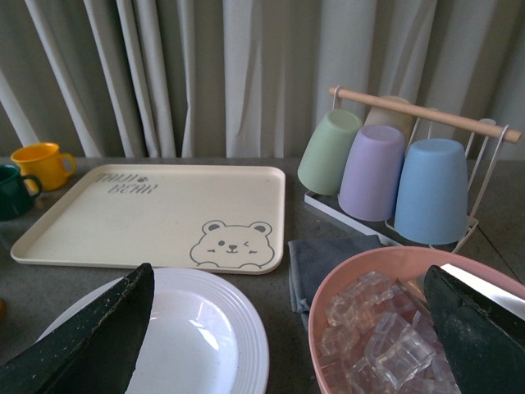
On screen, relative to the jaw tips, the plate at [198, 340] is lower.
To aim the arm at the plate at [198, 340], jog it 2.9 inches left and 8.6 inches down.
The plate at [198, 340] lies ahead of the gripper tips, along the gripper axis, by 5.5 inches.
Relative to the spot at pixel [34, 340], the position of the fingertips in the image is higher.
